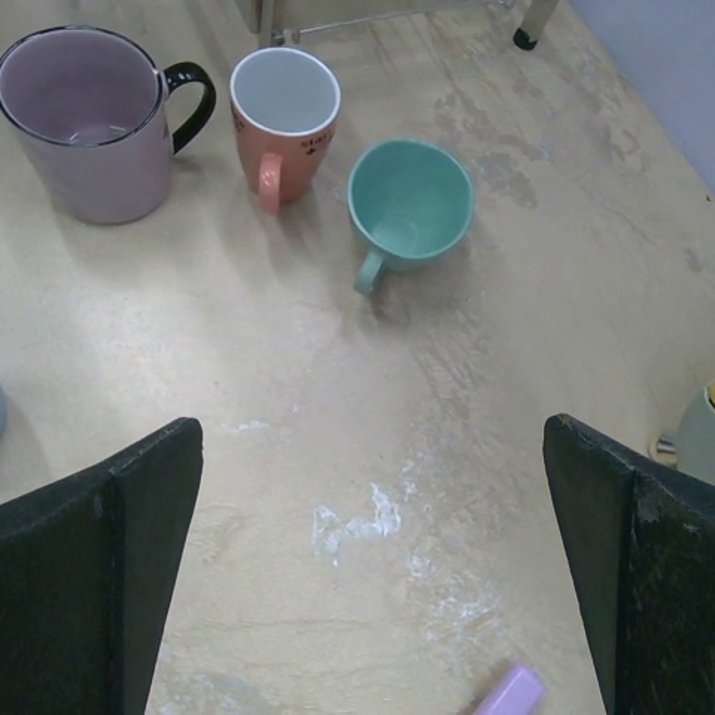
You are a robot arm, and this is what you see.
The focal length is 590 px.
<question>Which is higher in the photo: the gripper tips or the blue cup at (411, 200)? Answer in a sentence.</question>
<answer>In the photo, the blue cup at (411, 200) appears higher than the gripper tips.</answer>
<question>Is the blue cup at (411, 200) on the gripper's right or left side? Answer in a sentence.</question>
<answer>With respect to the fingers, the blue cup at (411, 200) is located on the right.</answer>
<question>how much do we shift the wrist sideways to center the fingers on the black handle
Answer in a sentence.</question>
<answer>The horizontal offset in the image from the tool tip to the black handle is 0.118 meters left.</answer>
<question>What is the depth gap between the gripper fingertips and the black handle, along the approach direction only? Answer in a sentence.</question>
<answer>In the gripper's forward direction, the gap from the tips to the black handle measures 0.283 meters.</answer>
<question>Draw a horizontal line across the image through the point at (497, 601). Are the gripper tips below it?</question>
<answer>No.</answer>
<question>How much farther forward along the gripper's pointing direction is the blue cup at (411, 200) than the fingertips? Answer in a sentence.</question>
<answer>Counting only the direction the gripper points, the blue cup at (411, 200) is ahead of the jaw tips by 0.283 meters.</answer>
